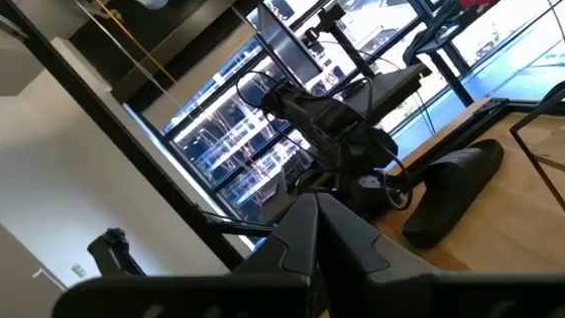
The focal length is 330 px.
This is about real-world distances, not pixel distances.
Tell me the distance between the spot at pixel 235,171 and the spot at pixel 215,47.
134.1 centimeters
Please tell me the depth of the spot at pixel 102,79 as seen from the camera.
344.7 centimeters
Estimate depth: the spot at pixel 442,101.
323.1 centimeters
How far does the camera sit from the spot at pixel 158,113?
354.0 centimeters
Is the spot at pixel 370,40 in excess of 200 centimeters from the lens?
Yes
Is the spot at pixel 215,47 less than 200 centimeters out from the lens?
No
